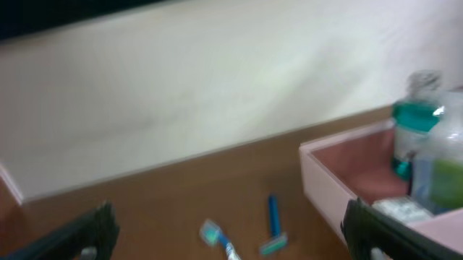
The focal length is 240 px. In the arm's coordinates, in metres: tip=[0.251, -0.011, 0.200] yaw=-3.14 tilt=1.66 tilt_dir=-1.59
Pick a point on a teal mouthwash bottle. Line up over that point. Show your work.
Teal mouthwash bottle: at (417, 111)
Spot straight below the gripper: below the picture
Gap right in the picture ≈ 0.247 m
Gap up in the picture ≈ 0.239 m
Picture right, in the arm's axes = (cos(yaw), sin(yaw)) = (cos(-3.14), sin(-3.14)) = (-1.000, -0.002)
Picture up, in the arm's axes = (-sin(yaw), cos(yaw)) = (0.002, -1.000)
Move = gap right × picture right + gap up × picture up = 0.247 × (-1.000, -0.002) + 0.239 × (0.002, -1.000) = (-0.247, -0.239) m
Target = tip + move = (0.251, -0.011) + (-0.247, -0.239) = (0.004, -0.250) m
Length of the move = √((-0.247)² + (-0.239)²) = 0.344 m
Already lined up (within 0.02 m)? 0.344 ≥ 0.02, so no
